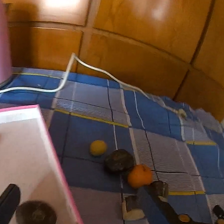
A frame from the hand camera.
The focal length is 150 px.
1. Compared to the pink tray @ (52,153), how much farther from the lens is the matt tray @ (20,137)?
3.2 centimetres
2. At what distance from the camera does the loose fruits @ (132,174) appear?
20.9 centimetres
3. what depth is the spot at pixel (92,131) at
28.8 centimetres
